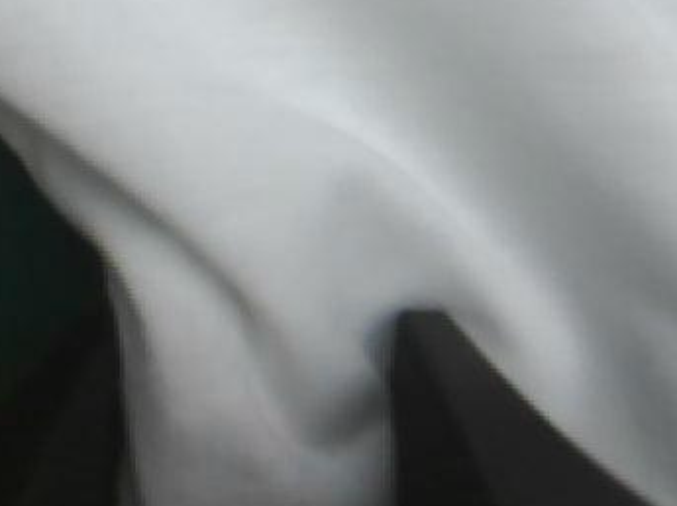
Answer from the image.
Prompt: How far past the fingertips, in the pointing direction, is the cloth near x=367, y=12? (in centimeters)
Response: 1.4

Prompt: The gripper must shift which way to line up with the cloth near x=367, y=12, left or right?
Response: right

